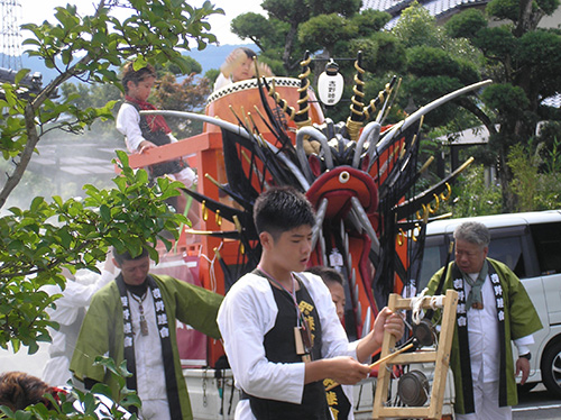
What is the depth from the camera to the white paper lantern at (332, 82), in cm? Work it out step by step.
Edge pixels: (331, 58), (331, 106)
Actual size parallel to the image plane ≈ 39.5 cm
Apparent size = 106 - 58 = 48 px
Focal length ≈ 800 px
Depth = focal length * actual size / apparent size = 800 * 39.5 / 48 = 658.3 cm
